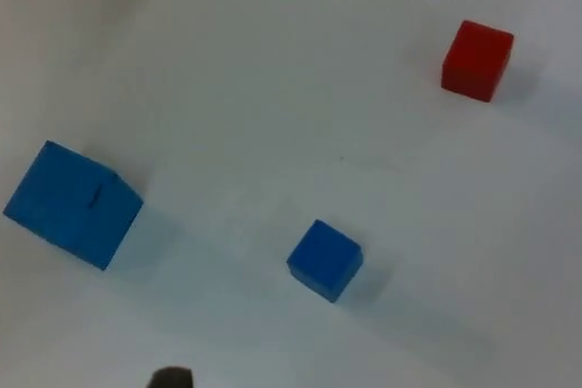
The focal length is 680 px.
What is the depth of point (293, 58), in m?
0.43
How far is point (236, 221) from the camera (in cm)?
40.4
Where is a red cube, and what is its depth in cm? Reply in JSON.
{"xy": [476, 58], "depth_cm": 37.6}
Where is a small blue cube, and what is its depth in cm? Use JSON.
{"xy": [325, 259], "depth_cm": 35.4}
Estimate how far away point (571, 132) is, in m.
0.38
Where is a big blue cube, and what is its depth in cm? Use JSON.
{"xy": [75, 203], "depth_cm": 36.9}
